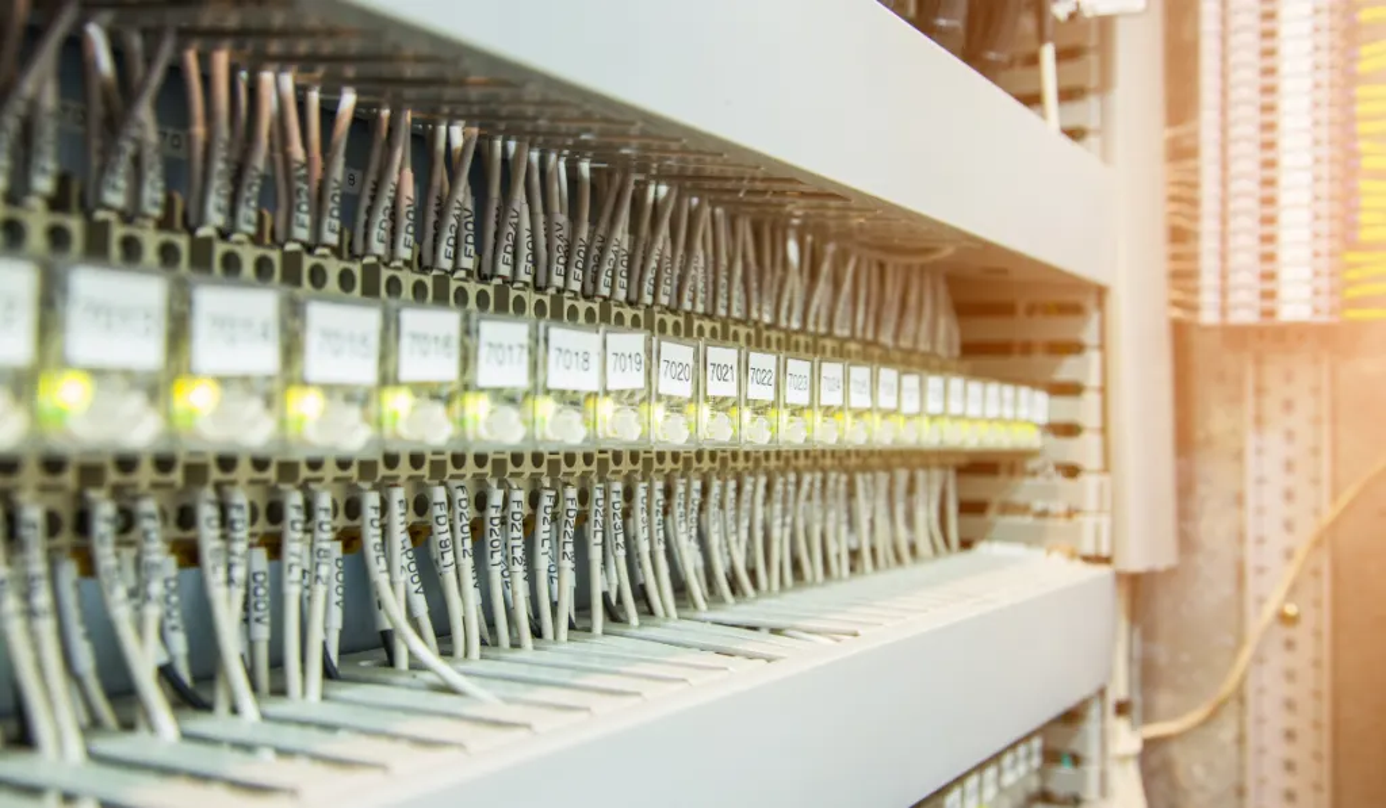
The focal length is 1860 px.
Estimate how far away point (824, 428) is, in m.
0.72
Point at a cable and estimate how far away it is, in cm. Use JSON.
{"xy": [125, 619], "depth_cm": 47.7}
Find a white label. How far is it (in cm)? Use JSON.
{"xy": [115, 320], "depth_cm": 44.1}
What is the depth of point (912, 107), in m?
0.69
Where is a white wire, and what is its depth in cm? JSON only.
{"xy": [49, 631], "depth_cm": 45.8}
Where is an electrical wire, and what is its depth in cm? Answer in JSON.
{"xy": [394, 609], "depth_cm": 54.5}
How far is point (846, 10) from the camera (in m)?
0.63
